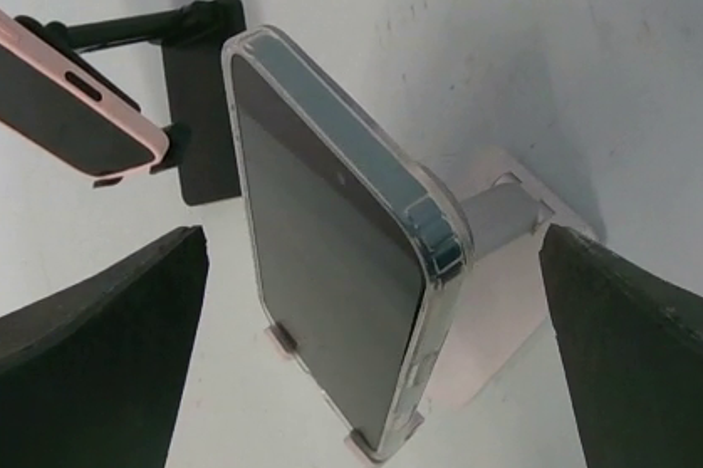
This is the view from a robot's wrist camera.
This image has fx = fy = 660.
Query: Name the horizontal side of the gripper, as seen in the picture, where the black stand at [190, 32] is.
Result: Left.
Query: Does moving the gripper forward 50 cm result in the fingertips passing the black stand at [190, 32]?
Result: Yes.
